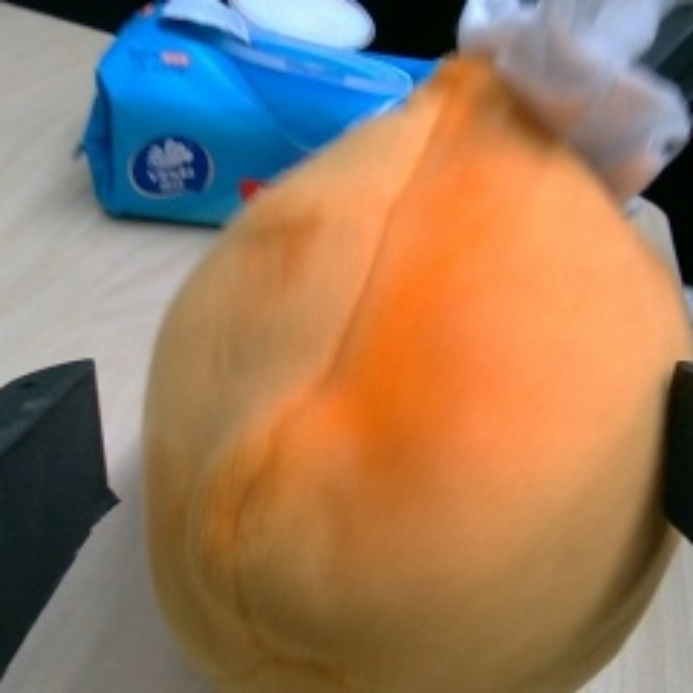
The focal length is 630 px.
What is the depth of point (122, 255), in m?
0.279
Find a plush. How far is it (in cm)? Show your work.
Position in the image: (428, 336)
Edge pixels: (151, 373), (668, 373)
Span in the image = 668 - 151 = 517 px
Actual span ≈ 7.5 cm
Distance from the camera = focal length × actual span / span in the image = 630 × 7.5 / 517 = 9.1 cm
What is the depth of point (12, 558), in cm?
7.2
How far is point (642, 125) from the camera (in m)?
0.105
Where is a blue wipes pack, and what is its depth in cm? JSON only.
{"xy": [226, 96], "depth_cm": 27.1}
